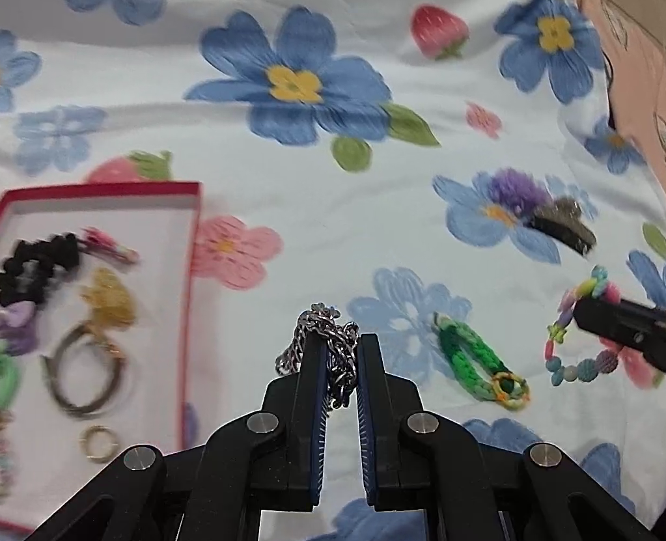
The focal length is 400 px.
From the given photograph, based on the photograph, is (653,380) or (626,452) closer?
(626,452)

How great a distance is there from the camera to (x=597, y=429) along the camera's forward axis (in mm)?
257

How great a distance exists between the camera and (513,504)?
2.56 inches

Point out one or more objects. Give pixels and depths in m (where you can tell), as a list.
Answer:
- silver chain (341, 361)
- gold ring (99, 442)
- black scrunchie (32, 268): 0.253 m
- red tray (157, 313): 0.271 m
- brown bangle (88, 369)
- purple pompom clip (517, 189): 0.445 m

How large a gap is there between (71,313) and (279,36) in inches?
17.86

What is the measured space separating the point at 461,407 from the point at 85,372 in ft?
0.856

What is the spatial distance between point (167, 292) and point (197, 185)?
0.333 ft

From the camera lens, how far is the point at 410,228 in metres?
0.381

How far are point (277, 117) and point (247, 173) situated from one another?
10.5cm

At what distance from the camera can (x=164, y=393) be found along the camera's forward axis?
0.232 m

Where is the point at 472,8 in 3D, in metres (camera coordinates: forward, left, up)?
(0.564, -0.246, 0.455)

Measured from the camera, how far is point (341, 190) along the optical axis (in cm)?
39.3

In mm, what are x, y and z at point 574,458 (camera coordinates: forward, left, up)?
(237, -179, -145)

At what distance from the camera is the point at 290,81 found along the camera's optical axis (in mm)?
500

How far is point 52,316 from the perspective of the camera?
0.248m

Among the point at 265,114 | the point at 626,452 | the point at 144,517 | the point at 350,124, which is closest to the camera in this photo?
the point at 144,517

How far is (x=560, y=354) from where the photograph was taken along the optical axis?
1.019ft

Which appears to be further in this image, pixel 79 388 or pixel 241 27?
pixel 241 27
